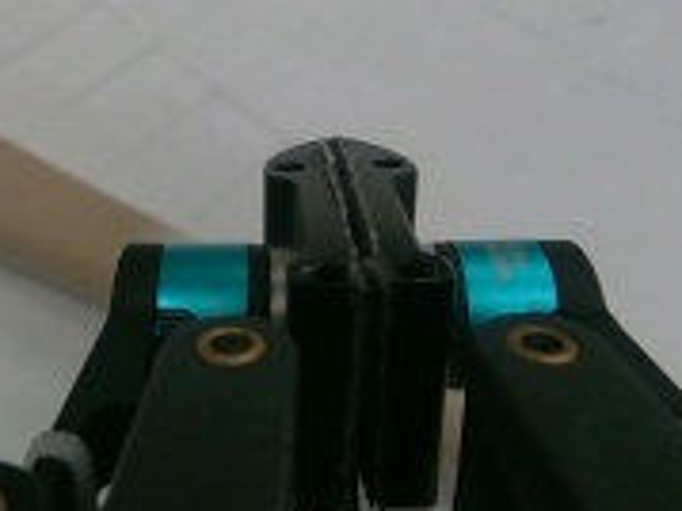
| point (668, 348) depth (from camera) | 14.5 centimetres |
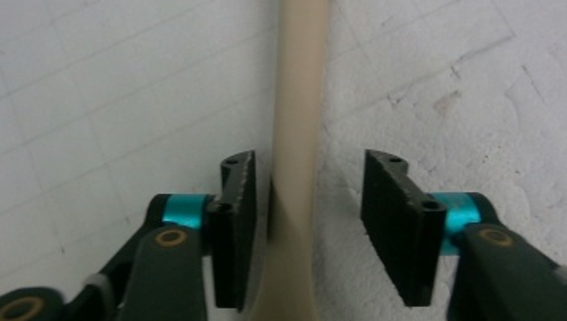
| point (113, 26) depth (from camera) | 12.3 centimetres |
